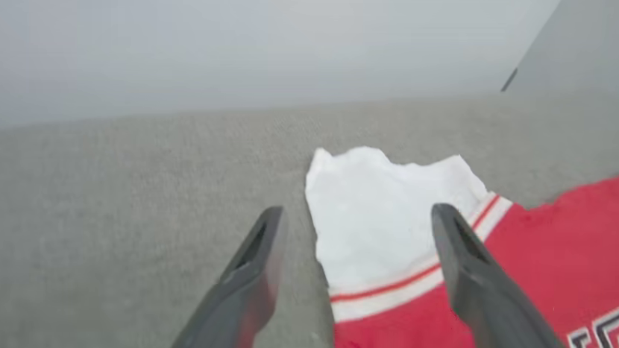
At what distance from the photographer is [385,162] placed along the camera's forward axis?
13.32 inches

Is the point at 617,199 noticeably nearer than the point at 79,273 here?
No

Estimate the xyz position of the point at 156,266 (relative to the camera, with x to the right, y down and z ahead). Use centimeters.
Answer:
(-9.3, 5.6, 24.3)

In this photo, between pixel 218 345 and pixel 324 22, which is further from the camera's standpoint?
pixel 324 22

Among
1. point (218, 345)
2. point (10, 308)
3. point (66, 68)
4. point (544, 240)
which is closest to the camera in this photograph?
point (218, 345)

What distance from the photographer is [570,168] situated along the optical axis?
38.2 cm

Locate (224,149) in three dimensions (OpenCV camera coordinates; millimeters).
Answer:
(-71, -22, 326)

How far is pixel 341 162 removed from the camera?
1.087ft

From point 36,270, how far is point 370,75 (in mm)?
420

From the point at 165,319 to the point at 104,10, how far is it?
0.981 ft

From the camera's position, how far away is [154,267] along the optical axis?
0.242m

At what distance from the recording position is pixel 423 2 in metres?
0.446

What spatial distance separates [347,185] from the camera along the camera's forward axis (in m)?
0.310

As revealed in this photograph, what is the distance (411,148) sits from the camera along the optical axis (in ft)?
1.186

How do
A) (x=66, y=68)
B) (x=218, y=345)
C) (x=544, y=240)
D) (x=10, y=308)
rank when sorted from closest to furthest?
(x=218, y=345)
(x=10, y=308)
(x=544, y=240)
(x=66, y=68)

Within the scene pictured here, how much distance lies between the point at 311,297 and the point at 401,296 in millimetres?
60

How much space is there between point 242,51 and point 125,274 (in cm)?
28.5

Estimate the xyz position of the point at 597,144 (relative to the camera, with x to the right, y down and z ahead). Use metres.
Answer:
(0.378, -0.038, 0.430)

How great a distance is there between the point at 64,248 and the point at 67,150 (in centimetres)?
9.4

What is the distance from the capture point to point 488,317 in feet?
0.224

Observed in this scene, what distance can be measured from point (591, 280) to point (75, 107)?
0.531 metres

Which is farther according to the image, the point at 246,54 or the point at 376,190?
the point at 246,54

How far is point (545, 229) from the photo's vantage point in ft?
0.994
